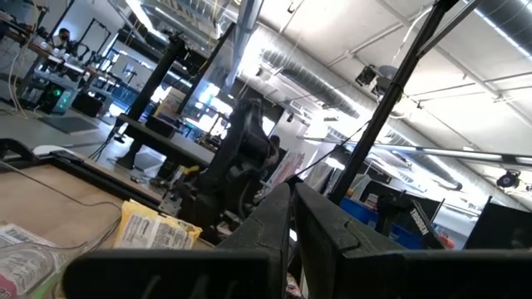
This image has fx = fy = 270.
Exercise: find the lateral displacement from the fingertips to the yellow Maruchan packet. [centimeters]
left 17.2

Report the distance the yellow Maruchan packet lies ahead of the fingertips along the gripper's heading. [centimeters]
21.1

